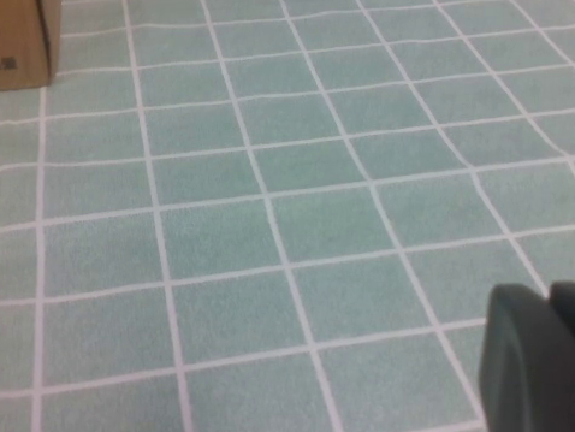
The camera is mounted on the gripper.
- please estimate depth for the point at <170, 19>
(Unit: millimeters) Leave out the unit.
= 446
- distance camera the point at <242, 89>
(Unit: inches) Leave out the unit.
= 15.6
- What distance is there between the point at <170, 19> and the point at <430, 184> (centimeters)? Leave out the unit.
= 20.1
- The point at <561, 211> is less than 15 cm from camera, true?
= No.
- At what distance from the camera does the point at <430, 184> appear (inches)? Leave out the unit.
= 13.6
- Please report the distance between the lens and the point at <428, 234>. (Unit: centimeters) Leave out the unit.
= 32.2
